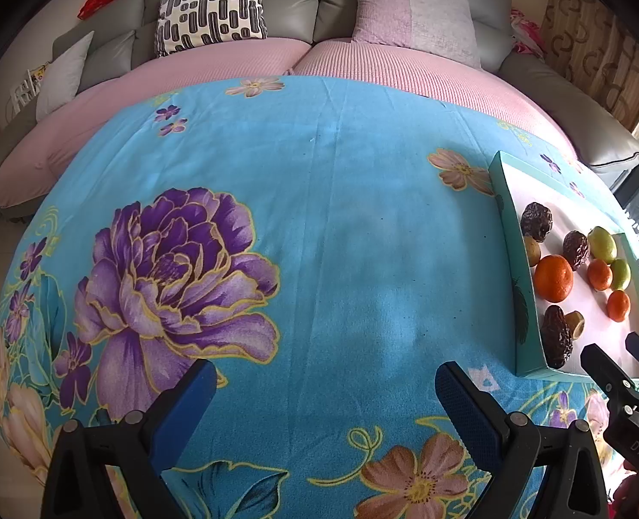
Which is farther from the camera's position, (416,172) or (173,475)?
(416,172)

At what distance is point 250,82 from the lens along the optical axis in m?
0.341

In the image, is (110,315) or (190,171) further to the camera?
(190,171)

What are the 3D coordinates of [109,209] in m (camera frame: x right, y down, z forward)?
(-0.206, -0.055, 0.196)

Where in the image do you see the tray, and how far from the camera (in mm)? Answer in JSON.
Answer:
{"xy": [517, 282], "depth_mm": 161}

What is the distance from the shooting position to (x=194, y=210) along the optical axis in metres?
0.194

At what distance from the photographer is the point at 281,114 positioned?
0.282 meters

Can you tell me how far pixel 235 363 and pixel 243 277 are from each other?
0.056 m

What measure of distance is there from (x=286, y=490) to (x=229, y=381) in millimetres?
69

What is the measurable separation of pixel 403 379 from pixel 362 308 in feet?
0.164

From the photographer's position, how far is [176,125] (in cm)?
27.4

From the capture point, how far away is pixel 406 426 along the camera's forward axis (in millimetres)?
118

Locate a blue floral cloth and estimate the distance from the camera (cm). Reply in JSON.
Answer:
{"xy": [319, 197], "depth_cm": 20.6}

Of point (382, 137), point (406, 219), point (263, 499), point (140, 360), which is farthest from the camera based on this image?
point (382, 137)

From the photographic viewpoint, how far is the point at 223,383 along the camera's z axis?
0.128m

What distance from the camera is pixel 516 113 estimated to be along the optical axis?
1.302 feet

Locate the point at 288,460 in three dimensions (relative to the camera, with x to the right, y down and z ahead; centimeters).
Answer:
(-1.7, 10.3, 10.6)

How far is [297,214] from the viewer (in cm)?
19.5

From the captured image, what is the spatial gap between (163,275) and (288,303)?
93 mm
